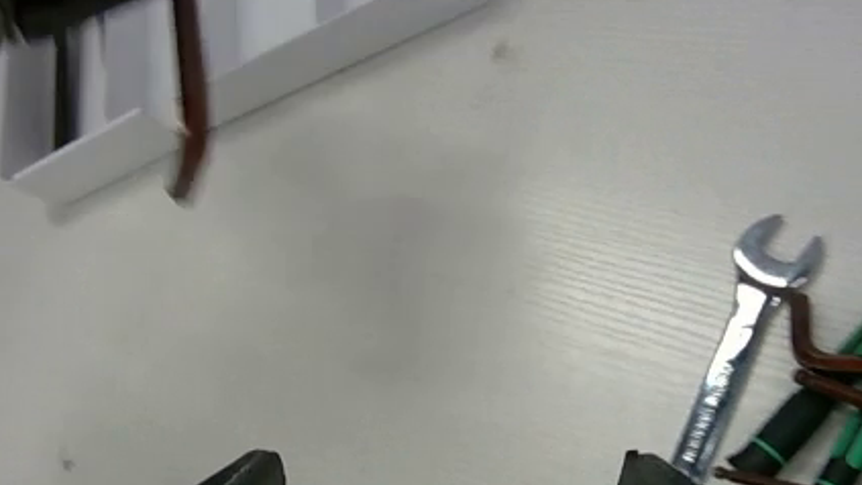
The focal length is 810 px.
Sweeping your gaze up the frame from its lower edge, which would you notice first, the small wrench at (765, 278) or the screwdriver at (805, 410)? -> The screwdriver.
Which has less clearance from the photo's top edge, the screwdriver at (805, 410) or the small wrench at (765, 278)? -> The small wrench.
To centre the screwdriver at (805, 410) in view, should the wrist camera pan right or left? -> Right.
